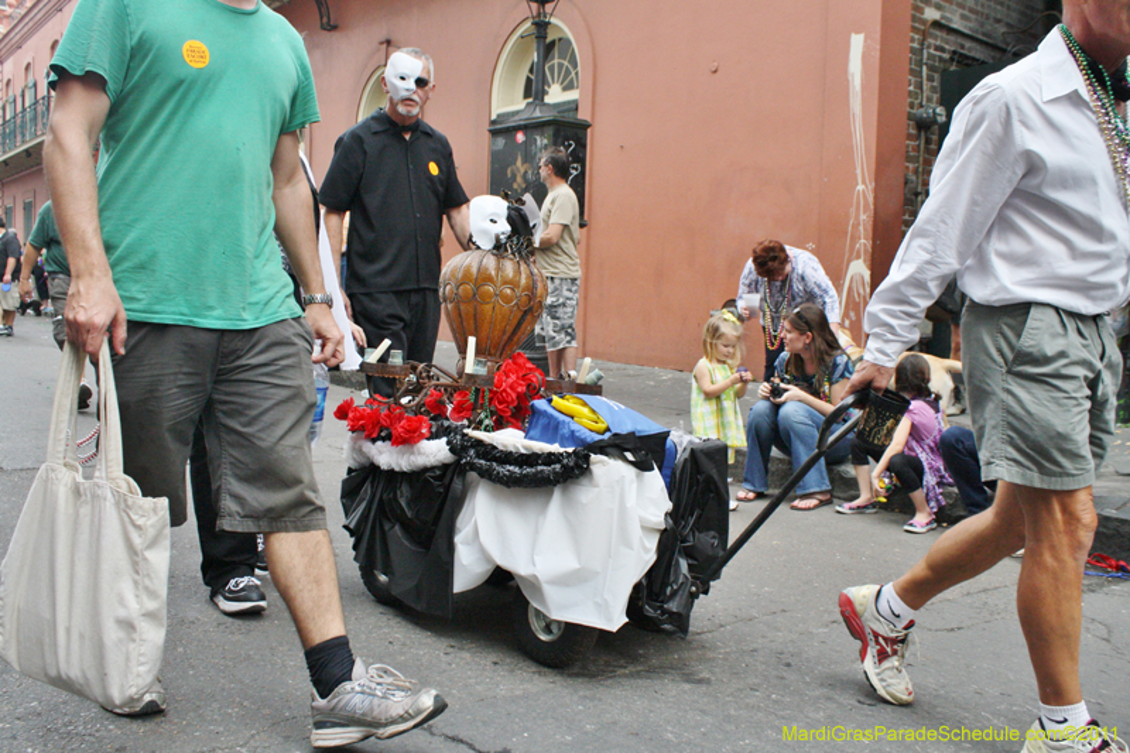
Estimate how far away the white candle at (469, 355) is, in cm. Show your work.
Edges: (471, 335), (469, 374)
True span ≈ 13.2 cm
Span in the image = √((471 - 469)² + (374 - 335)²) = 39 px
Focal length ≈ 990 px
Depth = focal length × true span / span in the image = 990 × 13.2 / 39 = 335.1 cm
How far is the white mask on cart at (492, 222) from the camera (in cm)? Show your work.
Edges: (489, 194), (489, 249)
True span ≈ 20.5 cm
Span in the image = 249 - 194 = 55 px
Depth = focal length × true span / span in the image = 990 × 20.5 / 55 = 369.0 cm
